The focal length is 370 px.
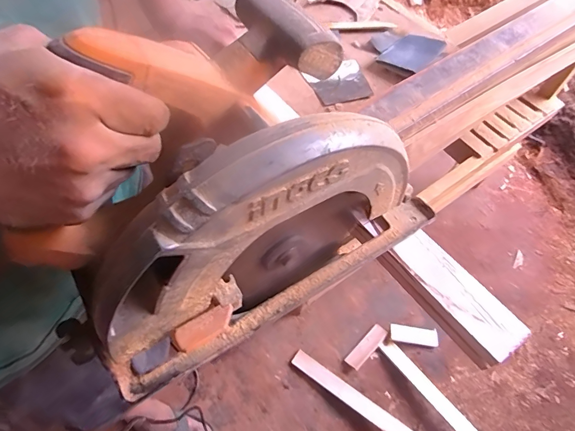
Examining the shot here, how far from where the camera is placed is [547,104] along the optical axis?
1105 mm

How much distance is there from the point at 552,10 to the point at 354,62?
364 mm

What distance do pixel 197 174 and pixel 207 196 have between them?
0.01 meters

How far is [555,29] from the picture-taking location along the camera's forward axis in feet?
2.00

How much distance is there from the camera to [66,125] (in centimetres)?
16.2

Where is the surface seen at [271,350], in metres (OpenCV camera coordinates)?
(-0.049, 0.405, 1.110)

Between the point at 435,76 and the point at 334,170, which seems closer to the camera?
the point at 334,170

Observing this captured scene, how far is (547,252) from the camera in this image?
4.383ft

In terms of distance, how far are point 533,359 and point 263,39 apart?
131.1 centimetres

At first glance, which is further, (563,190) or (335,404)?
(563,190)

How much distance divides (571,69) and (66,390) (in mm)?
1424

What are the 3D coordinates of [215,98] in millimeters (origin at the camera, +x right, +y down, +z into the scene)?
(-45, -73, 230)

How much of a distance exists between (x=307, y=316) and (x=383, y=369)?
0.28 metres

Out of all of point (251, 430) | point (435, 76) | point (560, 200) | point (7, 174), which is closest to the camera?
point (7, 174)

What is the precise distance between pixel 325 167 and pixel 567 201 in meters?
1.63

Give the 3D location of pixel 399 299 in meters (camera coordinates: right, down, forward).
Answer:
(0.364, 0.273, 1.204)

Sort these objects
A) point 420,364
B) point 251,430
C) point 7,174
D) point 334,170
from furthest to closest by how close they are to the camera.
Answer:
point 420,364 → point 251,430 → point 334,170 → point 7,174

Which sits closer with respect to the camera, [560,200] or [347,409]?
[347,409]

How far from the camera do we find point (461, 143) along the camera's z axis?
3.357ft

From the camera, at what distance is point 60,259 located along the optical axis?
0.25m

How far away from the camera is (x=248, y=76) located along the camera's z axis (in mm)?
236

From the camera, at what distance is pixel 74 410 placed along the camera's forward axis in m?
0.51

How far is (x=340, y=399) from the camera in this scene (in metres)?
1.05
